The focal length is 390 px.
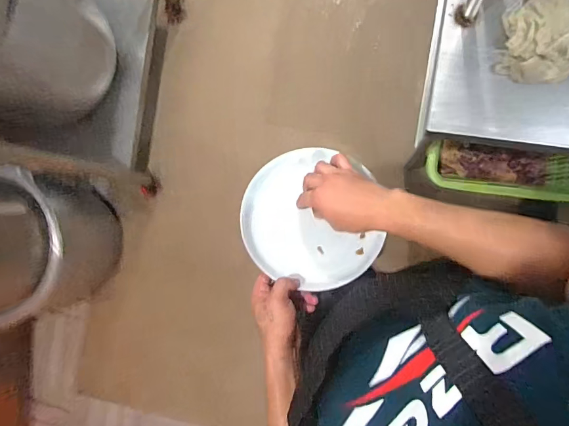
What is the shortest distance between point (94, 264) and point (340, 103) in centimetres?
118.1

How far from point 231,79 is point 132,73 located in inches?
14.22

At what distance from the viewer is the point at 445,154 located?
1.179m

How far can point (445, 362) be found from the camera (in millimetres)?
263

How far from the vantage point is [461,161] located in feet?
3.842

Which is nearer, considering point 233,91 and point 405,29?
point 405,29

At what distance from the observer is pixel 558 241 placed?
0.382m

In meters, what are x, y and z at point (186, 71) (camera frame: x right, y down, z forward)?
(-0.380, -0.557, 1.565)

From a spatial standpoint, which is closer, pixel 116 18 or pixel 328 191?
pixel 328 191

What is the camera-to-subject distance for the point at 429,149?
1021mm

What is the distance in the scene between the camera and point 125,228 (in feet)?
5.247

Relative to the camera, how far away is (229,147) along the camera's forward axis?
1.589m

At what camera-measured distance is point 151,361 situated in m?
1.631

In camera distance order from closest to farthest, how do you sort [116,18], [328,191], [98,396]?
[328,191]
[116,18]
[98,396]

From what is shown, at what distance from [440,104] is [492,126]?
100 millimetres

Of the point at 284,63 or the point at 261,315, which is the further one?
the point at 284,63

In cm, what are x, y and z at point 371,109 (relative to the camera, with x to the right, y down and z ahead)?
(32.5, -38.6, 142.5)

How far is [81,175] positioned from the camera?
1.509 meters

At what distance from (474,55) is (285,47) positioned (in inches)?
39.80

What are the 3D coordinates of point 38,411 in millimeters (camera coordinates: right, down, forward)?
(-951, 775, 1595)

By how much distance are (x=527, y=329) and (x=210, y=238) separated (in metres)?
1.471

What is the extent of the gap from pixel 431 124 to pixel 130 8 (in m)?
1.226

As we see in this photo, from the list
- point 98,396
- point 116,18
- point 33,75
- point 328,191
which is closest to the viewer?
point 328,191
